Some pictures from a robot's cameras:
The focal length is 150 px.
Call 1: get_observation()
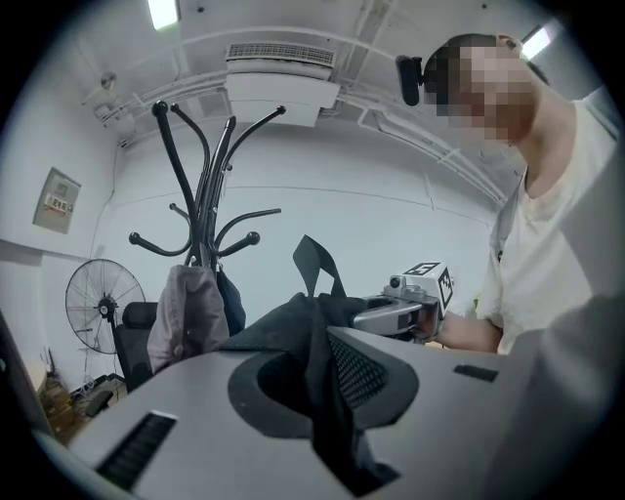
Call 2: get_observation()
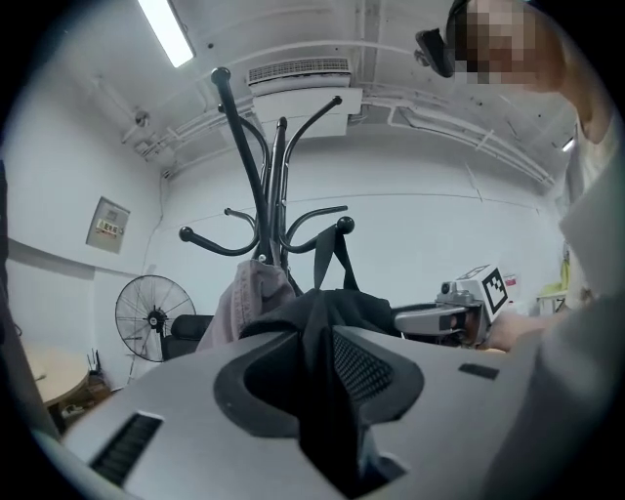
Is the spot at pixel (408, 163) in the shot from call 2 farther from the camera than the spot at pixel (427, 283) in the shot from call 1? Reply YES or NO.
YES
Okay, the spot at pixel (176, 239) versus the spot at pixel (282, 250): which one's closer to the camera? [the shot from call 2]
spot at pixel (282, 250)
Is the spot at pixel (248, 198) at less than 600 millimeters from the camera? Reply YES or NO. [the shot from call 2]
NO
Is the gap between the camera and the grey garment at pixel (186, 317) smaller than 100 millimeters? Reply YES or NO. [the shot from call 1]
NO
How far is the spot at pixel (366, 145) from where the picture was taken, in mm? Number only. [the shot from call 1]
1583
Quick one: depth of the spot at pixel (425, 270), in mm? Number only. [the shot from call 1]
211
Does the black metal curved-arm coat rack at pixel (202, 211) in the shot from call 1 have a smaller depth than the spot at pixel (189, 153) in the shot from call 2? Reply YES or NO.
YES
